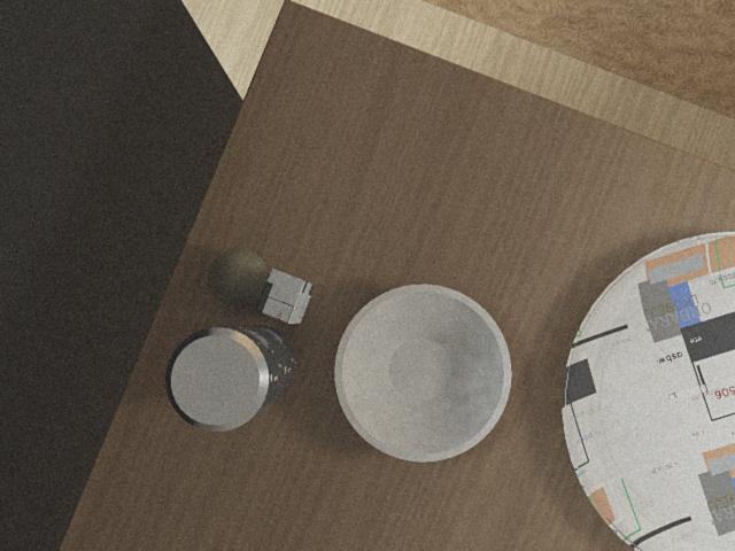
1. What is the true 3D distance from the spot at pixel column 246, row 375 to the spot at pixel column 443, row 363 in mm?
173 millimetres
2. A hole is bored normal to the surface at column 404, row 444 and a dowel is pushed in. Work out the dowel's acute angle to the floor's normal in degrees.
46 degrees
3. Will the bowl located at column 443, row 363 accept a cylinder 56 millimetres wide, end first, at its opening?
yes
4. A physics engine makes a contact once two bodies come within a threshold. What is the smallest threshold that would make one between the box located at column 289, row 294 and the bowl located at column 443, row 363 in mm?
32 millimetres
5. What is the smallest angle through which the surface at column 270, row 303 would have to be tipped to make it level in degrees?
0 degrees
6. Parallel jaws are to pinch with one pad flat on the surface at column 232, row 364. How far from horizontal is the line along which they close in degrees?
90 degrees
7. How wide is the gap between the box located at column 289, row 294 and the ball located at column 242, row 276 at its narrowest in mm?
6 millimetres
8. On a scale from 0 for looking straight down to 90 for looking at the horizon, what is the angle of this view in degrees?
3 degrees
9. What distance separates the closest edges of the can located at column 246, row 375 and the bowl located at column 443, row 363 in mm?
28 millimetres
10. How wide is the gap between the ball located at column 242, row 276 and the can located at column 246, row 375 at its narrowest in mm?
12 millimetres
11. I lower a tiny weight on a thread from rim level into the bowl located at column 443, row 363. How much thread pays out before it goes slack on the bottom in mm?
27 millimetres
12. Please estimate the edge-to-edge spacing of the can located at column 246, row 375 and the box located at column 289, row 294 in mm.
10 millimetres
